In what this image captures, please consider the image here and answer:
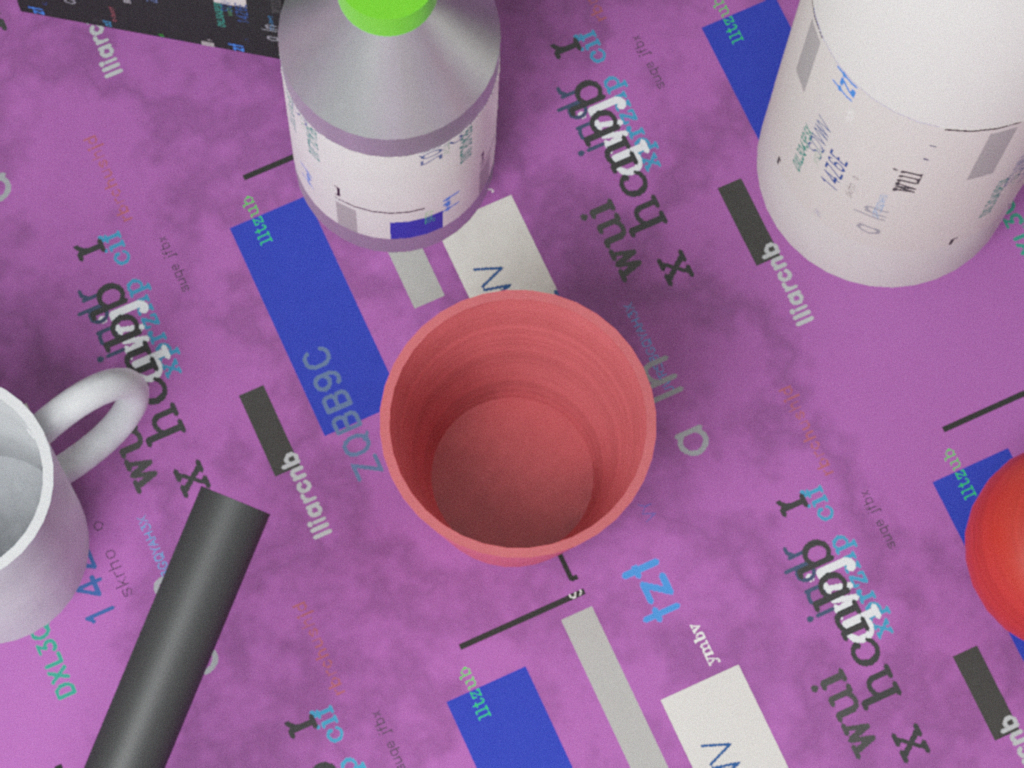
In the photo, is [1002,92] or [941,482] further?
[941,482]

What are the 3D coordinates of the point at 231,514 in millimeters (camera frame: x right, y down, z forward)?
(-81, 38, 856)

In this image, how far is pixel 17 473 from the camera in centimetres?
98.1

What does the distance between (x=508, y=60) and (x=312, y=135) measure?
12.3 cm

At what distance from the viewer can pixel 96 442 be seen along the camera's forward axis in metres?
0.959

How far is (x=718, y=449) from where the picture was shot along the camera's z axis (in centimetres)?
99.3

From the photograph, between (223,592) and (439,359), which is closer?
(223,592)

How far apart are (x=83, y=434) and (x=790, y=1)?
28.6cm

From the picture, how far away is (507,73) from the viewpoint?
1.026 metres

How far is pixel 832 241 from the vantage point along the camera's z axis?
982mm

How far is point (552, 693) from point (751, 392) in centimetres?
12.2

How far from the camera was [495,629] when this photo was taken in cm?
97.5

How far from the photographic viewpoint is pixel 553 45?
1029 mm

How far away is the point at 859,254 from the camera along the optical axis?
98.1 cm

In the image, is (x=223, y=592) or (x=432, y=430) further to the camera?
(x=432, y=430)

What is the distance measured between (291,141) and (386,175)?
0.064m

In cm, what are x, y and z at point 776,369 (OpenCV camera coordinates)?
(8.9, -0.5, 100.1)
